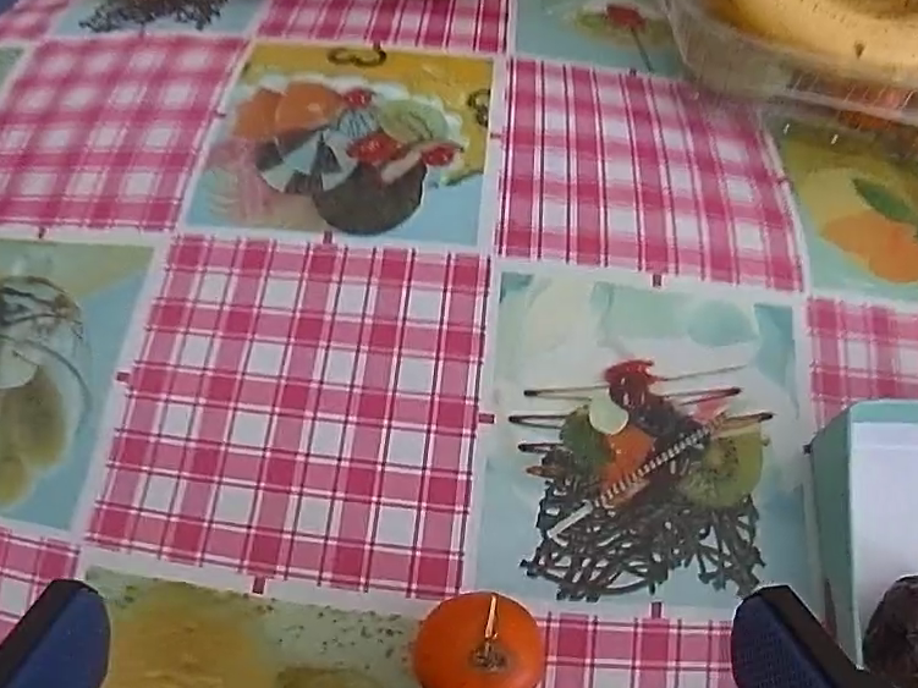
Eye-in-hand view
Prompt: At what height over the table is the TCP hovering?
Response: ~0.090 meters

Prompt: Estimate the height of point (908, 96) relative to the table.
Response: ~0.037 meters

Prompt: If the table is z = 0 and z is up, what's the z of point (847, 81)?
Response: ~0.042 meters

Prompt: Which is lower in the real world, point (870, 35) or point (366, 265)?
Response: point (366, 265)

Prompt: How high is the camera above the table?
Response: ~0.222 meters

